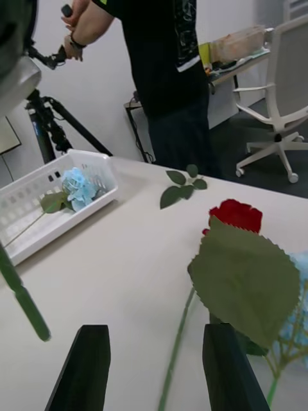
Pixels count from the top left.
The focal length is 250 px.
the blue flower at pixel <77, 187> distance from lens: 25 in
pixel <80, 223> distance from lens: 25 in
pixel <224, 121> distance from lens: 125 in
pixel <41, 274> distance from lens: 20 in
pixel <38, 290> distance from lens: 19 in
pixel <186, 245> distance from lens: 18 in
